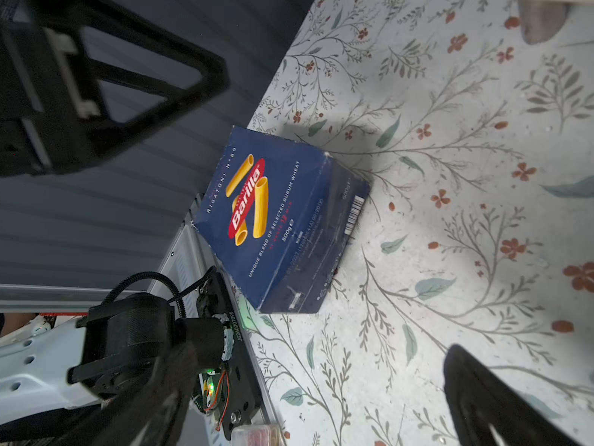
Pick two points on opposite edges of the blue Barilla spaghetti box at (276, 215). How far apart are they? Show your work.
Real size ≈ 13.7 cm
Edges: (244, 293), (307, 144)
Size in pixels = √((307 - 244)² + (293 - 144)²) = 162 px
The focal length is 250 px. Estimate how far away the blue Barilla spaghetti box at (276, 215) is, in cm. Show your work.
Depth = focal length × real size / size in pixels = 250 × 13.7 / 162 = 21.1 cm
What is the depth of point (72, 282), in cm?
51.8
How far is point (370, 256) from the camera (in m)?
0.23
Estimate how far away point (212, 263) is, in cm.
43.7
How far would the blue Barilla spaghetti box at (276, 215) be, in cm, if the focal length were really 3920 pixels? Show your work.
Depth = focal length × real size / size in pixels = 3920 × 13.7 / 162 = 331.5 cm
